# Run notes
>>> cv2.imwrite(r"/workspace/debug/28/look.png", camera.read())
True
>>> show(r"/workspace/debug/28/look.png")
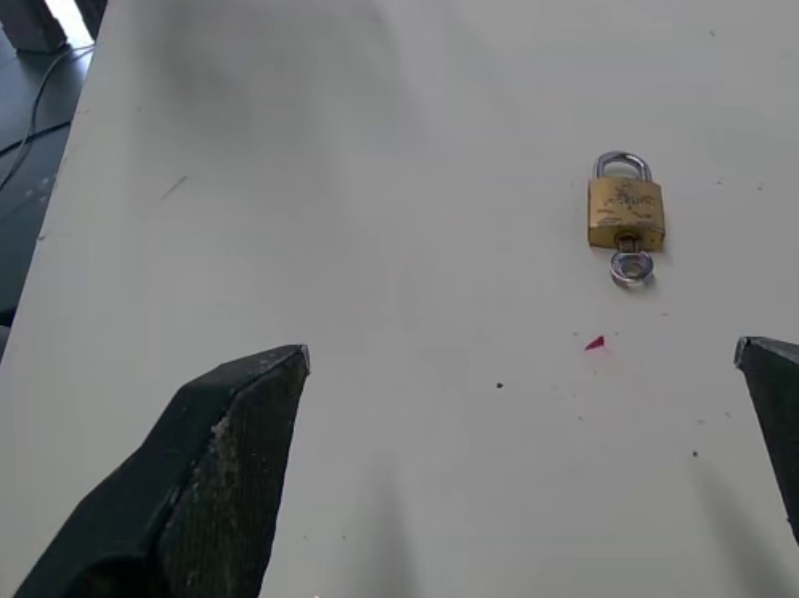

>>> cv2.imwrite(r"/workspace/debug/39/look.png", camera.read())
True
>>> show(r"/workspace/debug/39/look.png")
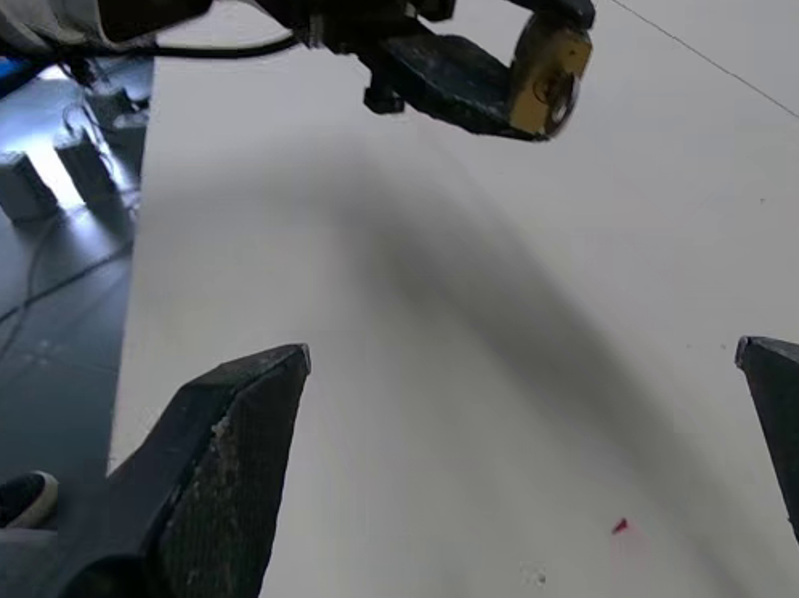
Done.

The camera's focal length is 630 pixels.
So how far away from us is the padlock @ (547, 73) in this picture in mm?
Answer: 139 millimeters
